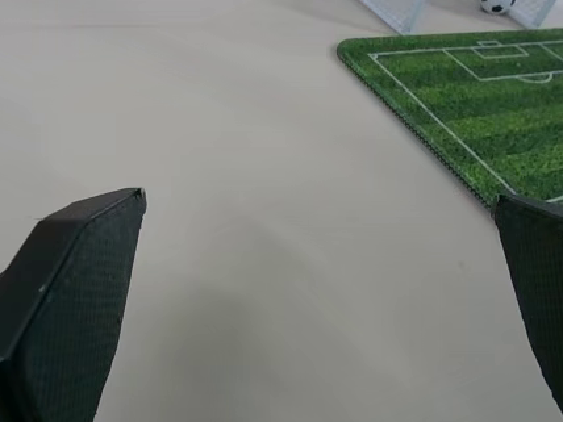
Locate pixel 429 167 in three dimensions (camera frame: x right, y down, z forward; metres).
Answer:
(0.055, -0.016, 0.192)

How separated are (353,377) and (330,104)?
119mm

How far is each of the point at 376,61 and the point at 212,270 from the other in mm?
149

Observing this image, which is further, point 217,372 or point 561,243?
point 217,372

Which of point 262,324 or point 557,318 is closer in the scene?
point 557,318

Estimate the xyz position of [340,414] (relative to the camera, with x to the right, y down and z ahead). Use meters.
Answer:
(0.013, 0.045, 0.116)

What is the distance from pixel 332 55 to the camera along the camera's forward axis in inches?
9.37

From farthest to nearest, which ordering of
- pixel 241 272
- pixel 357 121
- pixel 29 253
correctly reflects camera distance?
pixel 357 121 → pixel 241 272 → pixel 29 253

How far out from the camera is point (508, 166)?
0.655 feet

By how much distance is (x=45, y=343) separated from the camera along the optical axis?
0.063 meters

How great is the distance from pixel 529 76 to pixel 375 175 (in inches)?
5.32

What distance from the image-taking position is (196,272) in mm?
134

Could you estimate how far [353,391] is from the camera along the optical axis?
0.121 m

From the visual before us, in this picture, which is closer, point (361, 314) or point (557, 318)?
point (557, 318)

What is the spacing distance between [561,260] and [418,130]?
0.135m

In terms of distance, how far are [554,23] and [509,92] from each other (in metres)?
0.121

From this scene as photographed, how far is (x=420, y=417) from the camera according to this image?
11.8 cm

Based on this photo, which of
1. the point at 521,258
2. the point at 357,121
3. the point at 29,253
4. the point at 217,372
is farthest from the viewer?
the point at 357,121

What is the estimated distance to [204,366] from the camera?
11.6cm

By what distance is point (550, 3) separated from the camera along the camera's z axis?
1.035ft

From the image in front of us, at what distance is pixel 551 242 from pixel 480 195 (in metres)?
0.107

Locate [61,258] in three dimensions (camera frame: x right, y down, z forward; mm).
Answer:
(-29, 6, 68)

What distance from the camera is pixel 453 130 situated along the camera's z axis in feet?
0.694
